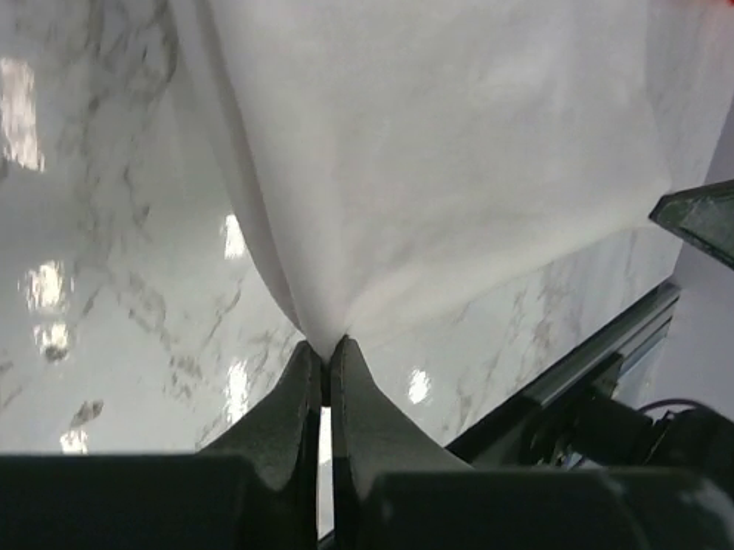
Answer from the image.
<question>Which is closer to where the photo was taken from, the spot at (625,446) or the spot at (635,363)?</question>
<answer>spot at (625,446)</answer>
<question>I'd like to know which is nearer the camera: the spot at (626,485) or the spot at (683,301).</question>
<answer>spot at (626,485)</answer>
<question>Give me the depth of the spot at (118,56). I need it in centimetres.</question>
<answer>14.4</answer>
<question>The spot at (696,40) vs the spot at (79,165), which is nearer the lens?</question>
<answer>spot at (79,165)</answer>
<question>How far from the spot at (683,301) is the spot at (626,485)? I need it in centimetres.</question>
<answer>84.6</answer>
